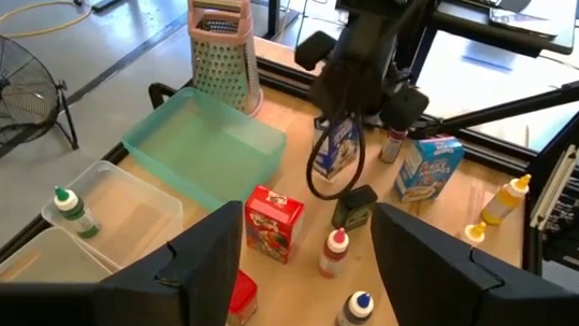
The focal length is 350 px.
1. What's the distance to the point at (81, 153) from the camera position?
The point at (81, 153) sits 5.7 ft from the camera.
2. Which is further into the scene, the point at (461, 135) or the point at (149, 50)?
Of the point at (461, 135) and the point at (149, 50), the camera is farther from the point at (149, 50).
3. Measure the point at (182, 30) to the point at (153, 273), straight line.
The vector from the point at (182, 30) to the point at (153, 273) has a length of 9.3 ft.
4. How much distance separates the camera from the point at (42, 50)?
From the lens, the point at (42, 50) is about 7.5 ft away.
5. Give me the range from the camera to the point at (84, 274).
From where the picture was taken, the point at (84, 274) is about 1.7 ft away.
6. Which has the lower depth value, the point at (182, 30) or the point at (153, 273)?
Of the point at (182, 30) and the point at (153, 273), the shallower in depth is the point at (153, 273).
